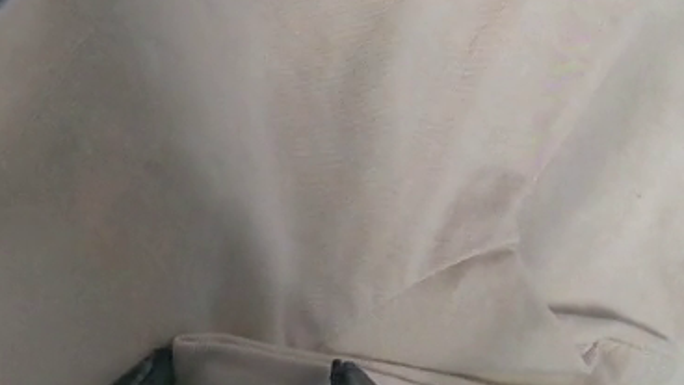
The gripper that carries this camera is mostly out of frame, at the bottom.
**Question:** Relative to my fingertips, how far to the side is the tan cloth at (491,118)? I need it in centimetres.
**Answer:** 5.4 centimetres right

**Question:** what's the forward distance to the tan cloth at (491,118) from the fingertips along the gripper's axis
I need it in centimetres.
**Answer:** About 5.5 centimetres

